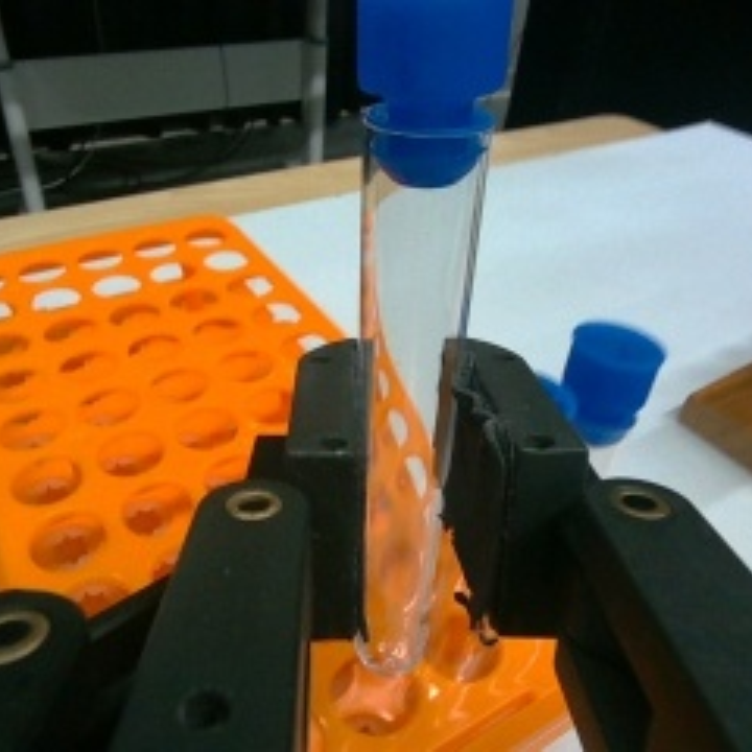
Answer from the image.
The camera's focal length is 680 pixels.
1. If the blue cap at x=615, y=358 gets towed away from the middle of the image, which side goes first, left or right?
right
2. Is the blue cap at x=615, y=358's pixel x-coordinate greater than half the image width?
yes
